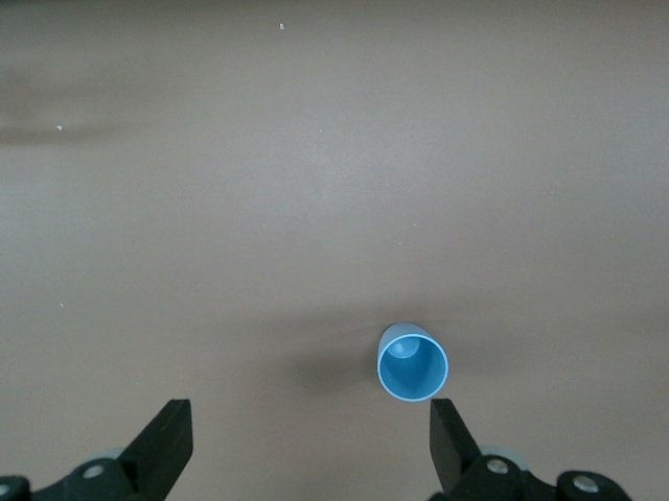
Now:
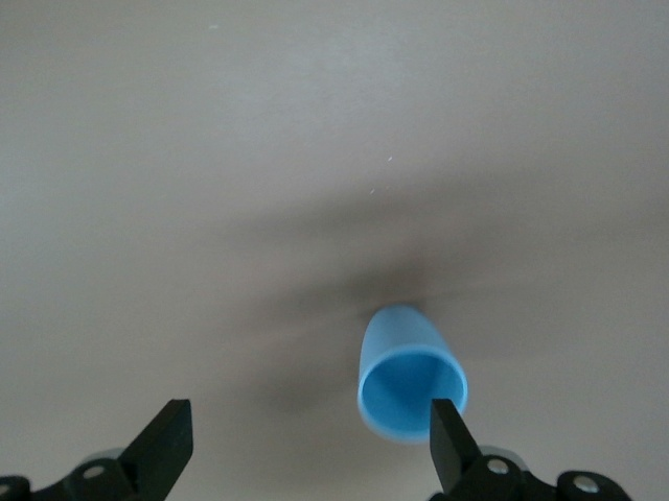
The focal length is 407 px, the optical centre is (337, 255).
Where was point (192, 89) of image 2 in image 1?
[301, 162]
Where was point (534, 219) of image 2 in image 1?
[503, 278]
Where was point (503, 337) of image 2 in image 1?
[476, 359]
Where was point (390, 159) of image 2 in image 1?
[415, 223]
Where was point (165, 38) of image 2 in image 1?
[293, 131]
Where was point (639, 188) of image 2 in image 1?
[571, 268]
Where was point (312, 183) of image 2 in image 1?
[363, 230]
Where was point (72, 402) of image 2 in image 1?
[158, 358]
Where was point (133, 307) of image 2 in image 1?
[224, 294]
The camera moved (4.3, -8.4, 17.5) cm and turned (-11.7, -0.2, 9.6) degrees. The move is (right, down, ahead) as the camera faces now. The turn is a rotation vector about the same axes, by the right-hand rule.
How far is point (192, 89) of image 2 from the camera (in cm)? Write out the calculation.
Match in image 1: (301, 162)
Lens distortion: small
Corrected for the turn = (301, 162) rotated by (11.7, 0.2, -9.6) degrees = (277, 77)
Parallax in x = 277 - 192 = 85 px
Pixels from centre = 277 - 337 = -60 px
Depth = (focal length * move right - pixels from centre * move ahead) / parallax = (407 * 4.3 - (-60) * 17.5) / 85 = (1750.1 - (-1050)) / 85 = 2800.1 / 85 = 32.9 cm
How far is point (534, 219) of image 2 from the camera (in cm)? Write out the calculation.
Match in image 1: (503, 278)
Lens distortion: small
Corrected for the turn = (503, 278) rotated by (11.7, 0.2, -9.6) degrees = (502, 166)
Parallax in y = 166 - 219 = -53 px
Pixels from centre = 166 - 255 = -89 px
Depth = (focal length * move down - pixels from centre * move ahead) / parallax = (407 * (-8.4) - (-89) * 17.5) / (-53) = (-3418.8 - (-1557.5)) / (-53) = -1861.3 / (-53) = 35.1 cm
